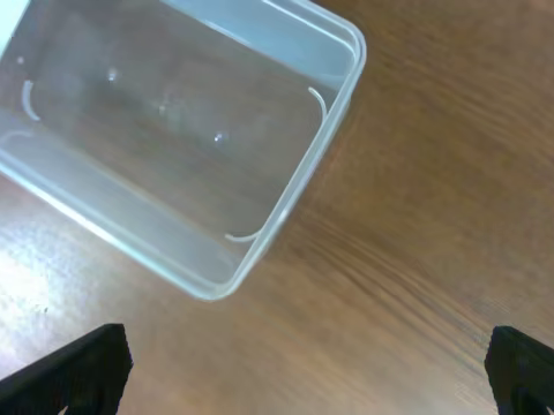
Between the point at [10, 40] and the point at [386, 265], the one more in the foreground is the point at [386, 265].
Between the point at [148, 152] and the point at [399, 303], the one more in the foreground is the point at [399, 303].
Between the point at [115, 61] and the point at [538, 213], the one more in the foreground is the point at [538, 213].
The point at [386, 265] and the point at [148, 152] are twenty-three centimetres apart.
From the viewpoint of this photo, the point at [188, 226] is thirty-four centimetres away.
